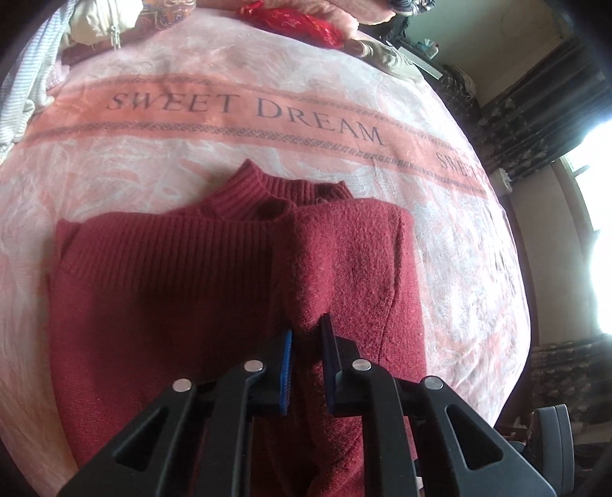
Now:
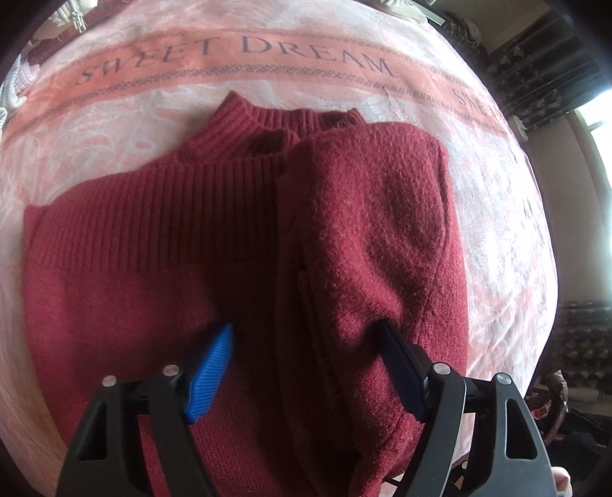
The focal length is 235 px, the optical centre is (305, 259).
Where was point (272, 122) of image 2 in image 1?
[277, 190]
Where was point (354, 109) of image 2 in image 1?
[342, 182]
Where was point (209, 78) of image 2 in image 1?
[227, 138]
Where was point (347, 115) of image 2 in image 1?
[335, 188]
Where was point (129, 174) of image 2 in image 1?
[159, 217]
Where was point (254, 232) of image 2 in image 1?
[258, 281]
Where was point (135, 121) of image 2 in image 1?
[163, 166]
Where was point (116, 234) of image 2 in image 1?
[146, 266]
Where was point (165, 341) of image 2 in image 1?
[182, 355]
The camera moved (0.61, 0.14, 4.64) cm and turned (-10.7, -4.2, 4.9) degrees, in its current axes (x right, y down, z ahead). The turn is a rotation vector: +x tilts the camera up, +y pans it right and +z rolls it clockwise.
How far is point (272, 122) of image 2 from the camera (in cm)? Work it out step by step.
In image 1: (277, 190)
Lens distortion: too large to triangulate
Depth by eye ~ 15.8 cm
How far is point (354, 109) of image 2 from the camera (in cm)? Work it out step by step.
In image 1: (342, 182)
Lens distortion: too large to triangulate
Depth by eye ~ 17.5 cm
